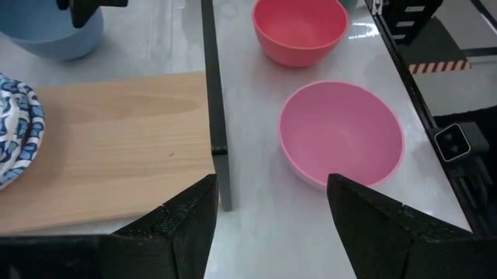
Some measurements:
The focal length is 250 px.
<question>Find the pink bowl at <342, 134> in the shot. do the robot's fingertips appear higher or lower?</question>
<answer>lower</answer>
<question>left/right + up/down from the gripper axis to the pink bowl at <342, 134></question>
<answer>12.1 cm to the right and 5.8 cm down</answer>
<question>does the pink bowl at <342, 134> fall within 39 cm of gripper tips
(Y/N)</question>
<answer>Y</answer>
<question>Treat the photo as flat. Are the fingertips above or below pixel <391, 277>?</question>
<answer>above</answer>
